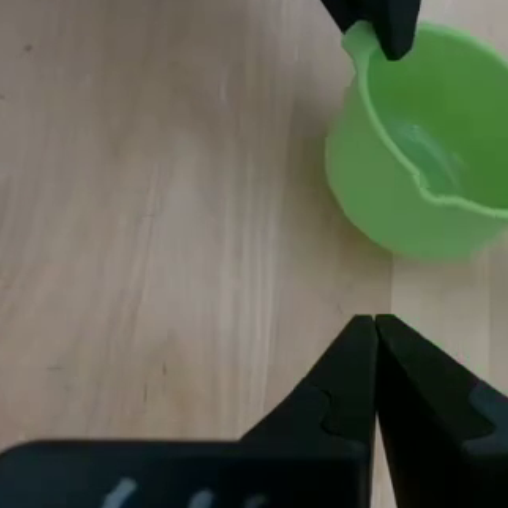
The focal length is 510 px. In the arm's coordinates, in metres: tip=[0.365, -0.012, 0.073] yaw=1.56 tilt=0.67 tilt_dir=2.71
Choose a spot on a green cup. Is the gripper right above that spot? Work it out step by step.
Green cup: pixel (456, 163)
Where the gripper would land: (284, 349)
Error right in the picture ≈ 0.060 m
Error up in the picture ≈ 0.069 m
Picture right, in the arm's axes = (cos(yaw), sin(yaw)) = (cos(1.56), sin(1.56)) = (0.011, 1.000)
Picture up, in the arm's axes = (-sin(yaw), cos(yaw)) = (-1.000, 0.011)
Move = error right × picture right + error up × picture up = 0.060 × (0.011, 1.000) + 0.069 × (-1.000, 0.011) = (-0.068, 0.061) m
Target = tip + move = (0.365, -0.012) + (-0.068, 0.061) = (0.297, 0.049) m
Length of the move = √((-0.068)² + 0.061²) = 0.091 m
Lined up (within 0.02 m)? 0.091 ≥ 0.02, so no
